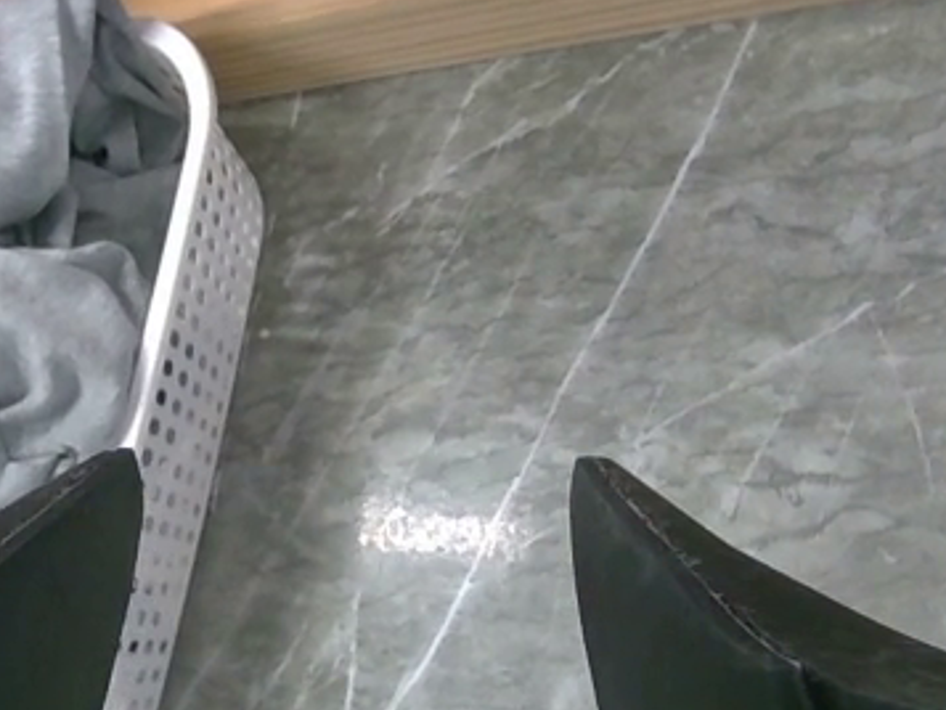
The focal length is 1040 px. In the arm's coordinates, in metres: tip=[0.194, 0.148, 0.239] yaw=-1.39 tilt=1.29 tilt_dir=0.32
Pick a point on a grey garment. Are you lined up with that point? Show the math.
Grey garment: at (3, 260)
Where the gripper would land if lowered vertically: (689, 645)
Offset right in the image ≈ -0.213 m
Offset up in the image ≈ 0.137 m
Image right, in the arm's axes = (cos(yaw), sin(yaw)) = (cos(-1.39), sin(-1.39)) = (0.180, -0.984)
Image up, in the arm's axes = (-sin(yaw), cos(yaw)) = (0.984, 0.180)
Move = offset right * image right + offset up * image up = -0.213 * (0.180, -0.984) + 0.137 * (0.984, 0.180) = (0.096, 0.234) m
Target = tip + move = (0.194, 0.148) + (0.096, 0.234) = (0.290, 0.382) m
Length of the move = sqrt(0.096^2 + 0.234^2) = 0.253 m
Lined up (within 0.02 m)? 0.253 >= 0.02, so no
